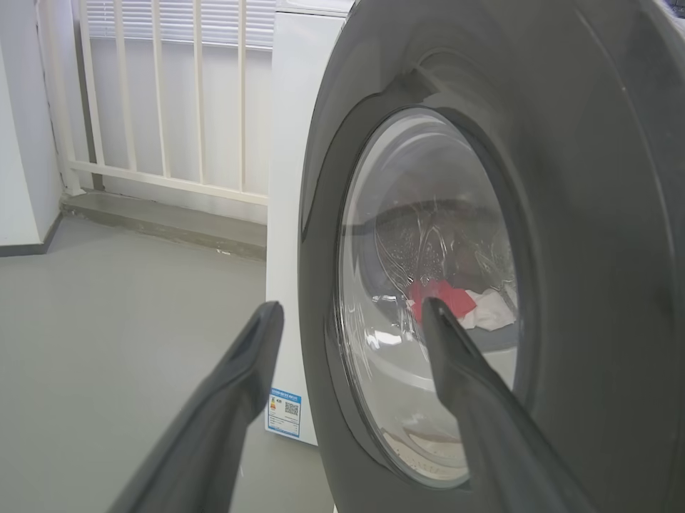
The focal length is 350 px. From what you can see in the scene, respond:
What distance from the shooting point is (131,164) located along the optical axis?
1.72 metres

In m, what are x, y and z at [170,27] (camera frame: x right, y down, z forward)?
(-0.672, -0.902, 1.410)

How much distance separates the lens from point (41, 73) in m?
1.52

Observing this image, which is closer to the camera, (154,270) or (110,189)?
(154,270)

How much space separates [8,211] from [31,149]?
26.9cm

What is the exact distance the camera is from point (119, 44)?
4.919 feet

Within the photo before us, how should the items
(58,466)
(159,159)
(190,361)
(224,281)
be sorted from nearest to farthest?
1. (58,466)
2. (190,361)
3. (224,281)
4. (159,159)

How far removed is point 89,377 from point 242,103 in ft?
3.69

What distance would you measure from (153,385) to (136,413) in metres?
0.09

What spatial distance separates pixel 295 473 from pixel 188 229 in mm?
1290

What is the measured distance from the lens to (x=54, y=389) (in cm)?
76.2

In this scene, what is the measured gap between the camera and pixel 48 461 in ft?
1.98

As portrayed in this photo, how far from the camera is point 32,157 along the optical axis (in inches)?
56.16

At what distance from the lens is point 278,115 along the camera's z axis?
0.46 metres

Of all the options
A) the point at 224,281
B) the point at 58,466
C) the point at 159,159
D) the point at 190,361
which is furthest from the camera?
the point at 159,159

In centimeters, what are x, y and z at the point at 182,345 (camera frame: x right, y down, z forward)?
(-42.9, 24.2, 94.4)

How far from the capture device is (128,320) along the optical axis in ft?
3.43

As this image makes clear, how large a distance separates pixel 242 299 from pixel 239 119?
77.6 centimetres

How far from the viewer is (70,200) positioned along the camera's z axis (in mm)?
1843

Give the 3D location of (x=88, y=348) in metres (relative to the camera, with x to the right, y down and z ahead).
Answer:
(-0.655, 0.237, 0.905)

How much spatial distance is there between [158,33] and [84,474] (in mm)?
1551

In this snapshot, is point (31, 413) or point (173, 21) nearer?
point (31, 413)

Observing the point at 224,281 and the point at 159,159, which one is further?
the point at 159,159
